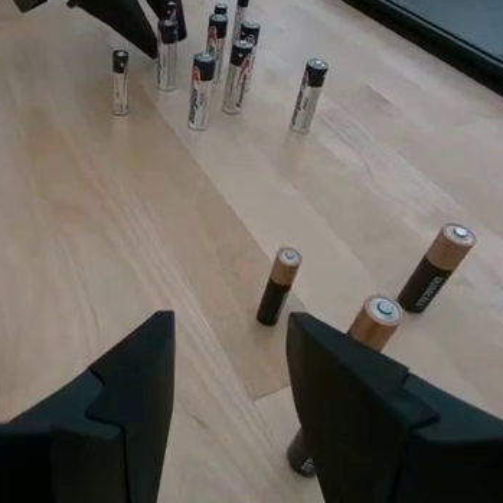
Input: If I tell someone standing where the camera is to look left of the smallest battery at x=121, y=56 to find the small copper-and-black battery at x=375, y=325, is that correct advice?
Output: No
Input: Would it be a mistake to say the small copper-and-black battery at x=375, y=325 is farther from the camera than the smallest battery at x=121, y=56?
Output: Yes
Input: After a quarter turn counterclockwise, is the smallest battery at x=121, y=56 below or above the small copper-topped dark battery at x=288, y=260?
Output: Below
Input: If the arm drove the camera straight at either of the small copper-and-black battery at x=375, y=325 or the smallest battery at x=121, y=56 at the same speed, which would leave more time to stop before impact?
Output: The smallest battery
Input: Should the gripper head right in the camera's view if it wants to get sideways closer to the small copper-and-black battery at x=375, y=325?
Output: Yes
